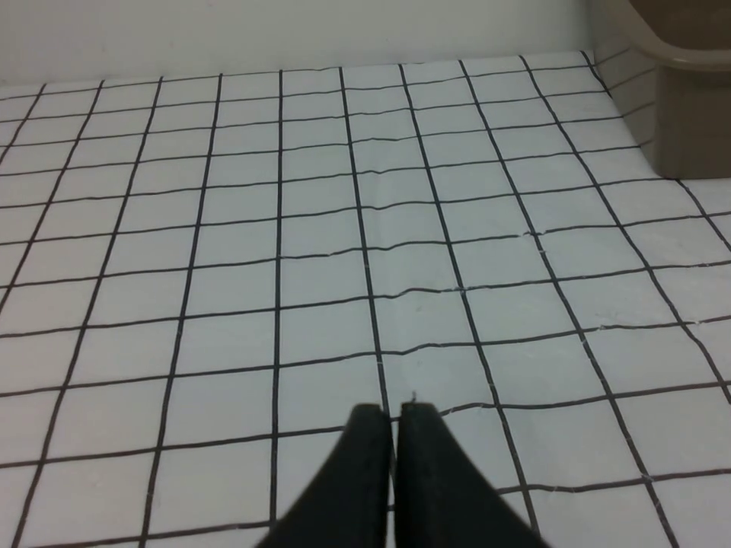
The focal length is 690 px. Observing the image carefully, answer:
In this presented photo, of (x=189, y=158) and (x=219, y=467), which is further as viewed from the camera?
(x=189, y=158)

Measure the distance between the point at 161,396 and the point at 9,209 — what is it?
0.200 meters

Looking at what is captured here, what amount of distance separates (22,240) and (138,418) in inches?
6.59

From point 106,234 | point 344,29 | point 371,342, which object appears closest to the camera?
point 371,342

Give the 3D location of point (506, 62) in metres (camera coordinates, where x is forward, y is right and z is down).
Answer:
(0.546, 0.112, -0.168)

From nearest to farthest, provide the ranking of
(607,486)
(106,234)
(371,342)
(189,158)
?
(607,486), (371,342), (106,234), (189,158)

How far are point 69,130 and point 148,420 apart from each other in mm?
289

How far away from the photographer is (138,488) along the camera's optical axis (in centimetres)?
27.2

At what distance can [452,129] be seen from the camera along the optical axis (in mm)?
473

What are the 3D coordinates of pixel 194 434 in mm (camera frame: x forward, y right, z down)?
(289, -72, 68)

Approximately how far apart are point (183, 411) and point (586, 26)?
1.428 ft

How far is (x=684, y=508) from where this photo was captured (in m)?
0.250

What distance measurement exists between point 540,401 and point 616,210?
0.151 m

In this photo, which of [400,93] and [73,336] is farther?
[400,93]

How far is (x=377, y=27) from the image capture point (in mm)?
543

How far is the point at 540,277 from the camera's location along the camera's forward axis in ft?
1.152

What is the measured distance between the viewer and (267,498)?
26.4cm

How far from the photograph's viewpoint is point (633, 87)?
41.8 centimetres

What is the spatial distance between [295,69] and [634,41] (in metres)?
0.289

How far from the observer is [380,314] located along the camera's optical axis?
337 mm

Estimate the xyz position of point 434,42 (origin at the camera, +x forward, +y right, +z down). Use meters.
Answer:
(0.552, 0.055, -0.185)

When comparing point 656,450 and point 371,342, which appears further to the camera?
point 371,342

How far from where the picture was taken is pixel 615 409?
285 millimetres
